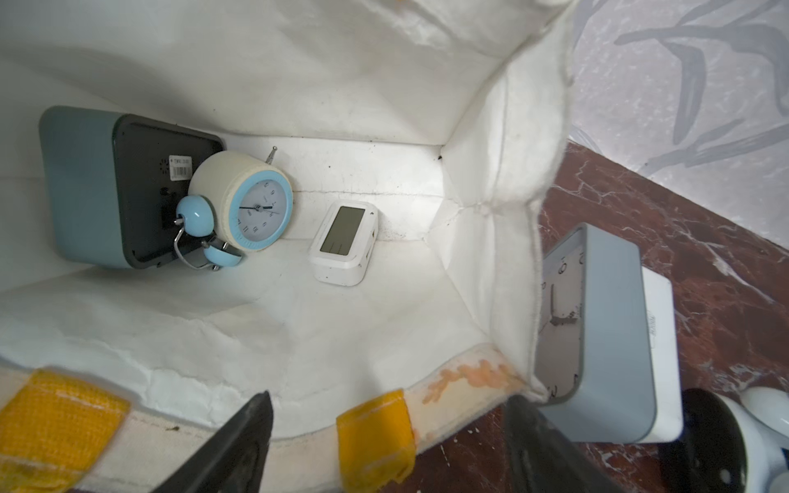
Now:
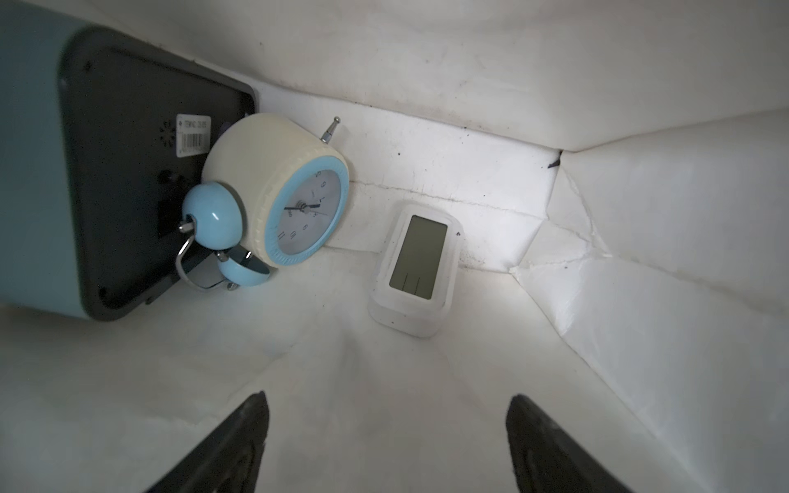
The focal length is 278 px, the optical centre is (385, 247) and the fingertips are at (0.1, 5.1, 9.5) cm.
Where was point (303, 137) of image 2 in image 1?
[250, 161]
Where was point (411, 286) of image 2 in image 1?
[335, 250]
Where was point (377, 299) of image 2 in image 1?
[310, 259]
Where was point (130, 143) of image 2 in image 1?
[146, 172]
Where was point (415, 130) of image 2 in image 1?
[336, 148]
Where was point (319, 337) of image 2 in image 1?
[276, 293]
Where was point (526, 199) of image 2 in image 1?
[428, 184]
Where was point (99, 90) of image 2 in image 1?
[129, 145]
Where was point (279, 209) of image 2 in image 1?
[236, 206]
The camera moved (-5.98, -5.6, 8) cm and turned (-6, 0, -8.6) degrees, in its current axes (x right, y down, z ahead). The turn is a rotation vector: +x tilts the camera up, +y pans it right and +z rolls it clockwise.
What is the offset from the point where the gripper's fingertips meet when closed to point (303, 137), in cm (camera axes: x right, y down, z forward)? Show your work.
Same point in image 1: (250, 161)
Lens distortion: small
Without the rotation = (250, 161) rotated by (6, 0, 8.6) degrees = (261, 108)
Disparity in x = 261 - 303 = -42 px
Pixels from centre = 261 - 385 = -124 px
Depth = (focal length × move right - pixels from centre × move ahead) / disparity = (278 × (-5.98) - (-124) × 8) / (-42) = (-1662.44 - (-992)) / (-42) = -670.44 / (-42) = 16.0 cm
Right of the camera ≈ -4.7 cm
Down from the camera ≈ -5.9 cm
Offset = (right, down, depth) - fingertips = (-4.7, -5.9, 16.0) - (0.1, 5.1, 9.5) = (-4.8, -11.0, 6.5) cm
Would the fingertips close on that exact spot? no
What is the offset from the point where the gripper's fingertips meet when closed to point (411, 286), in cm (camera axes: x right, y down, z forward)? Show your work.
Same point in image 1: (335, 250)
Lens distortion: small
Without the rotation = (335, 250) rotated by (6, 0, 8.6) degrees = (337, 213)
Disparity in x = 337 - 411 = -74 px
Pixels from centre = 337 - 385 = -48 px
Depth = (focal length × move right - pixels from centre × move ahead) / disparity = (278 × (-5.98) - (-48) × 8) / (-74) = (-1662.44 - (-384)) / (-74) = -1278.44 / (-74) = 17.3 cm
Right of the camera = (x - centre x) × depth / focal length = (411 - 385) × 17.3 / 278 = 1.6 cm
Down from the camera = (y - centre y) × depth / focal length = (286 - 247) × 17.3 / 278 = 2.4 cm
Offset = (right, down, depth) - fingertips = (1.6, 2.4, 17.3) - (0.1, 5.1, 9.5) = (1.5, -2.7, 7.8) cm
Would the fingertips close on that exact spot? no
